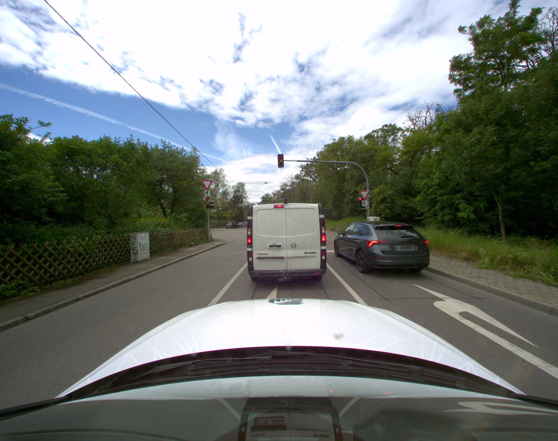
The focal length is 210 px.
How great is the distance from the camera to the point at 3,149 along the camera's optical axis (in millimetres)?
4675

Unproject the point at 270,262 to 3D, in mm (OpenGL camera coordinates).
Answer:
(-288, -938, -4632)

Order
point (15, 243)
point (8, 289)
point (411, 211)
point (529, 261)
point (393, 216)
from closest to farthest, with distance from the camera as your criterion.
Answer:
point (8, 289) < point (529, 261) < point (15, 243) < point (411, 211) < point (393, 216)

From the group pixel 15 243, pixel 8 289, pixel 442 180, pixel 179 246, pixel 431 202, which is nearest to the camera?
pixel 8 289

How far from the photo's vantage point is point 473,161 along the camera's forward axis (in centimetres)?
946

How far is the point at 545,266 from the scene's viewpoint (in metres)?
4.55

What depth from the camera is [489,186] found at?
10148 mm

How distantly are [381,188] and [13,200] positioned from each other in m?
20.8

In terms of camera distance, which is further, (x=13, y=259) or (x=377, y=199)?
(x=377, y=199)

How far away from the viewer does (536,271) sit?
4.54m

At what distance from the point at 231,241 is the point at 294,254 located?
41.2ft

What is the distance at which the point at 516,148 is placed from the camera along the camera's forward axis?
8.75m

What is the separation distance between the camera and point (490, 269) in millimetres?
5486

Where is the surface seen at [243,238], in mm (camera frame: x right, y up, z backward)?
(-3634, -1728, -19194)

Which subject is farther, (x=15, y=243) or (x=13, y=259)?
(x=15, y=243)

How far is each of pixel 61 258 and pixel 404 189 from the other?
20804mm

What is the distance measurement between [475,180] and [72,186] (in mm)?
17627

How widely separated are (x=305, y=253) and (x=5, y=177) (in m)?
6.44

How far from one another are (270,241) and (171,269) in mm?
4323

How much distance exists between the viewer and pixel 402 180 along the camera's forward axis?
18.3m

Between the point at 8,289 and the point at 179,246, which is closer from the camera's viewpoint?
the point at 8,289

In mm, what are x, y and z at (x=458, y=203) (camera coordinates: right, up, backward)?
(10051, 881, -11961)

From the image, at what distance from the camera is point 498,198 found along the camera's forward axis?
962 centimetres
